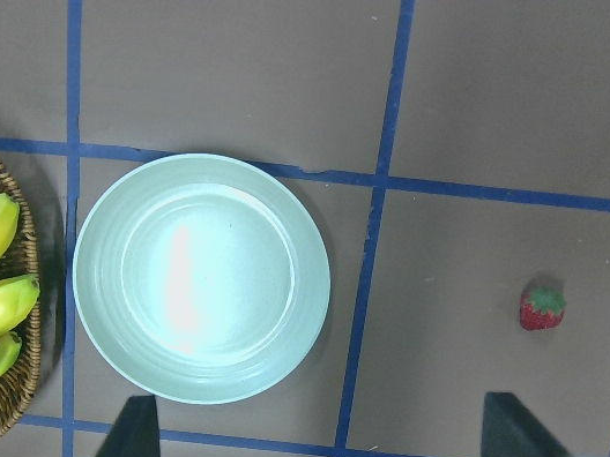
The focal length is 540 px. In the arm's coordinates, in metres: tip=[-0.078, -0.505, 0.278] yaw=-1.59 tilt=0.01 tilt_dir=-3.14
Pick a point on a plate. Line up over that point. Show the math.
Plate: pixel (203, 274)
Spot straight below the gripper: (303, 252)
Offset right in the picture ≈ -0.079 m
Offset up in the picture ≈ -0.019 m
Picture right, in the arm's axes = (cos(yaw), sin(yaw)) = (cos(-1.59), sin(-1.59)) = (-0.019, -1.000)
Picture up, in the arm's axes = (-sin(yaw), cos(yaw)) = (1.000, -0.019)
Move = offset right × picture right + offset up × picture up = -0.079 × (-0.019, -1.000) + (-0.019) × (1.000, -0.019) = (-0.017, 0.079) m
Target = tip + move = (-0.078, -0.505) + (-0.017, 0.079) = (-0.095, -0.426) m
Distance to move = √((-0.017)² + 0.079²) = 0.081 m
Lined up before moving (within 0.02 m)? 0.081 ≥ 0.02, so no
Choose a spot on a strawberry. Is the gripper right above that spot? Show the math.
Strawberry: pixel (542, 305)
Spot straight below the gripper: (303, 252)
Offset right in the picture ≈ 0.182 m
Offset up in the picture ≈ -0.041 m
Picture right, in the arm's axes = (cos(yaw), sin(yaw)) = (cos(-1.59), sin(-1.59)) = (-0.019, -1.000)
Picture up, in the arm's axes = (-sin(yaw), cos(yaw)) = (1.000, -0.019)
Move = offset right × picture right + offset up × picture up = 0.182 × (-0.019, -1.000) + (-0.041) × (1.000, -0.019) = (-0.044, -0.181) m
Target = tip + move = (-0.078, -0.505) + (-0.044, -0.181) = (-0.122, -0.686) m
Distance to move = √((-0.044)² + (-0.181)²) = 0.186 m
Lined up (within 0.02 m)? 0.186 ≥ 0.02, so no
